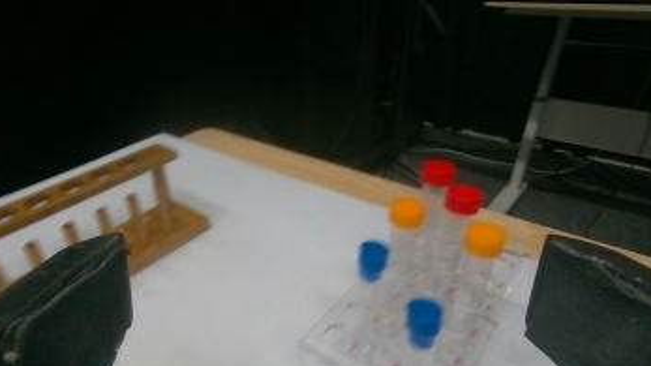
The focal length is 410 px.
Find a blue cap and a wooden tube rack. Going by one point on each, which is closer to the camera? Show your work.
Blue cap: pixel (423, 308), depth: about 18.4 cm
Wooden tube rack: pixel (158, 229), depth: about 42.6 cm
Comparison: 18.4 < 42.6
Closer: blue cap
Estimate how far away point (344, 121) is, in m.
1.636
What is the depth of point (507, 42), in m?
1.839
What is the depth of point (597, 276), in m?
0.071
